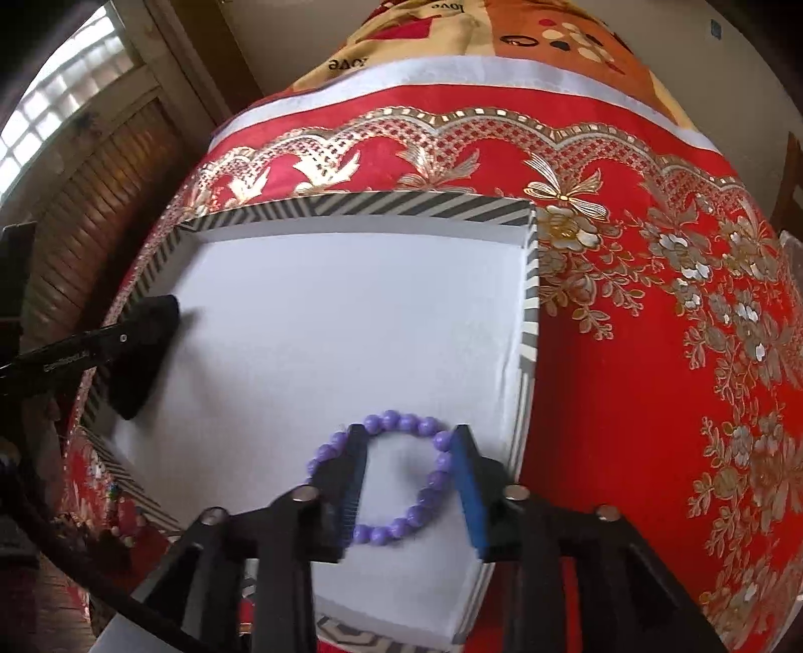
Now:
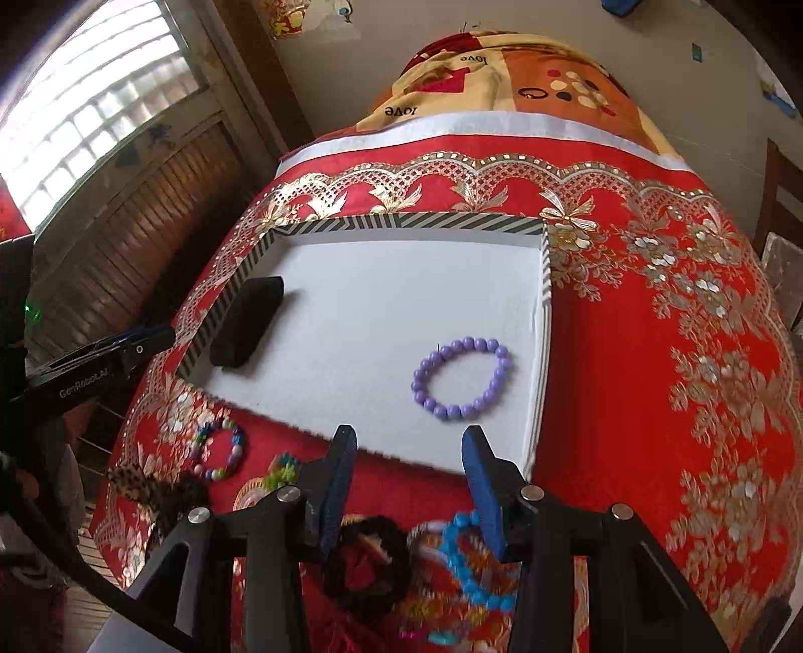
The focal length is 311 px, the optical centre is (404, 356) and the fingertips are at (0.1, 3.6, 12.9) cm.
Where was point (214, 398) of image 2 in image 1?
[106, 455]
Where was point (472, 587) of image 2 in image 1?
out of view
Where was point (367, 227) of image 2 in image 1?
[275, 218]
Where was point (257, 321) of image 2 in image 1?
[149, 354]
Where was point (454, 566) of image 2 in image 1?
out of view
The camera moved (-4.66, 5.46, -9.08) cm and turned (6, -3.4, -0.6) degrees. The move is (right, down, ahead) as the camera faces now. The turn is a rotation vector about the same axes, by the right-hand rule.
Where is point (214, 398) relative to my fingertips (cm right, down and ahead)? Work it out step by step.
Match in image 1: (106, 455)
Lens distortion: too large to triangulate
Depth by eye ≈ 23.5 cm
Right of the camera ≈ -16.7 cm
Down from the camera ≈ 3.7 cm
From the fingertips = (right, down, depth) - fingertips = (-16.7, 3.7, 23.5) - (0.1, 3.6, 12.9) = (-16.8, 0.1, 10.6) cm
Would closing now pinch that exact spot? no
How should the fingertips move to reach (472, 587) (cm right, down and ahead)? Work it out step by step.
Match in image 1: out of view, so can't triangulate
Depth by eye ≈ 13.3 cm
Right of the camera ≈ 3.8 cm
Down from the camera ≈ 12.8 cm
From the fingertips = (right, down, depth) - fingertips = (3.8, 12.8, 13.3) - (0.1, 3.6, 12.9) = (3.7, 9.2, 0.4) cm
Would closing now pinch that exact spot? no
